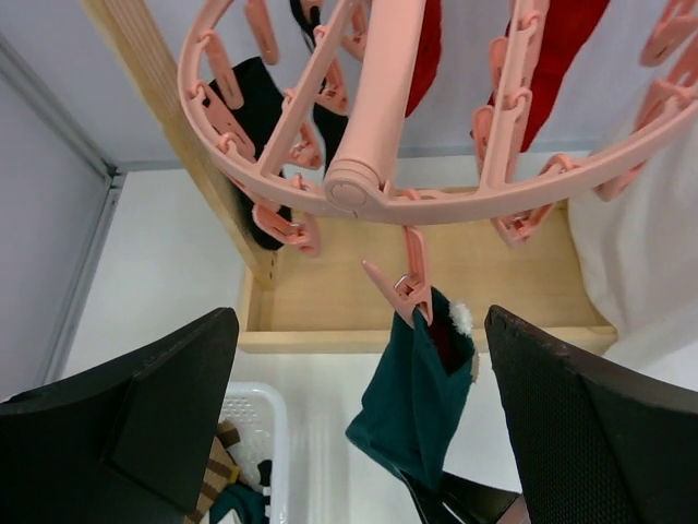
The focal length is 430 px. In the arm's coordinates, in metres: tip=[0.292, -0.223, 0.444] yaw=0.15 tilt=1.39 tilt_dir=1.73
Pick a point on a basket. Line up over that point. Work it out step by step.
Basket: at (253, 404)
Where the gripper would land: (372, 412)
Offset right in the picture ≈ -0.140 m
Offset up in the picture ≈ 0.041 m
Picture right, in the arm's axes = (cos(yaw), sin(yaw)) = (cos(0.15), sin(0.15)) = (0.989, 0.149)
Picture up, in the arm's axes = (-sin(yaw), cos(yaw)) = (-0.149, 0.989)
Move = offset right * picture right + offset up * picture up = -0.140 * (0.989, 0.149) + 0.041 * (-0.149, 0.989) = (-0.145, 0.020) m
Goal = tip + move = (0.292, -0.223) + (-0.145, 0.020) = (0.147, -0.203) m
Distance to move = sqrt((-0.145)^2 + 0.020^2) = 0.146 m
Lined up already (within 0.02 m)? 0.146 >= 0.02, so no
